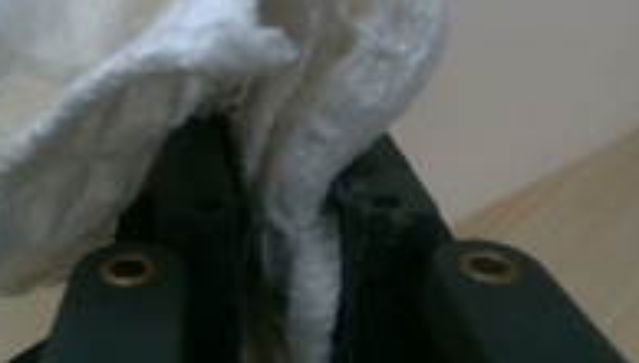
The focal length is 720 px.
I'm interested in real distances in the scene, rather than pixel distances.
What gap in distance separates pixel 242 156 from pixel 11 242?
30 millimetres

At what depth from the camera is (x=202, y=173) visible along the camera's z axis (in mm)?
85

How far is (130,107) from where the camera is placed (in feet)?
0.264

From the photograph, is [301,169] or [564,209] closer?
[301,169]

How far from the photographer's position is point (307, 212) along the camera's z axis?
0.088 meters

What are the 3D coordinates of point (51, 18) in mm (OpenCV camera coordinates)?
(-29, -18, 73)

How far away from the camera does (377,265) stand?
81 millimetres

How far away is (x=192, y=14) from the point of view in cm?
7.4

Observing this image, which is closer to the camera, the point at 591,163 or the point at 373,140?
the point at 373,140

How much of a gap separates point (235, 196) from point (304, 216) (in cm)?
1.0

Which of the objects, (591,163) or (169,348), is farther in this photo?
(591,163)

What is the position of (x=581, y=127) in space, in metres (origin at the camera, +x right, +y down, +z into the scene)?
(0.076, -0.017, 0.225)

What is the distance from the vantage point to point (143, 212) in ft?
0.290

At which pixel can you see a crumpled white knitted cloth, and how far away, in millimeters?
(70,87), 76 millimeters

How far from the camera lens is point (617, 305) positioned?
0.708 feet

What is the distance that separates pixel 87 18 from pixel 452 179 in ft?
0.485

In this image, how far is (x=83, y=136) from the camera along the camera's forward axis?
8.0 centimetres
